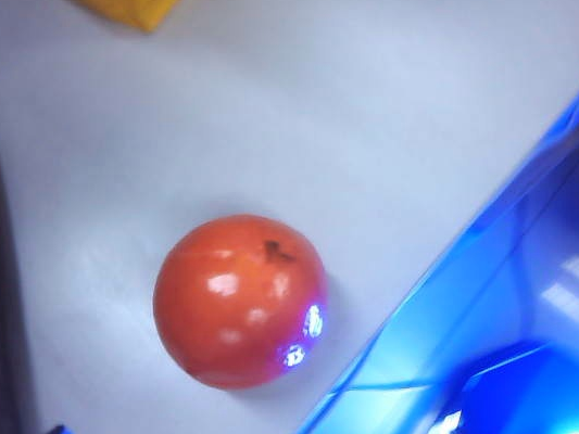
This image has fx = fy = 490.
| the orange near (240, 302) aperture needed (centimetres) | 7.4 |
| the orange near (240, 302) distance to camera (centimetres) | 18.8 |
